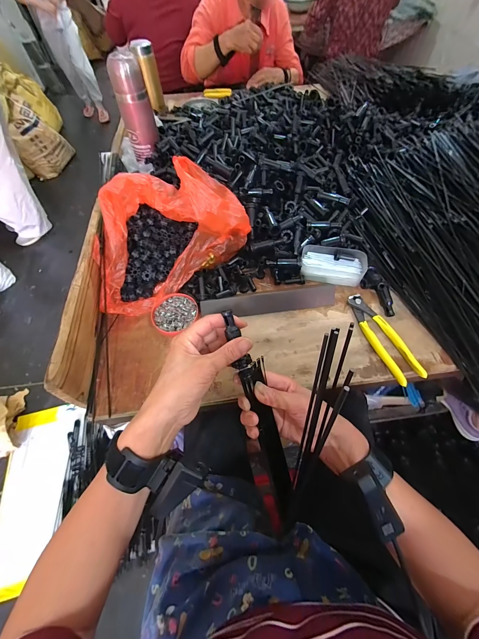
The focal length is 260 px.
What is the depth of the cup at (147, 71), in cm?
79.2
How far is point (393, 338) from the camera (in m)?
0.426
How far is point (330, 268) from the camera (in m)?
0.485
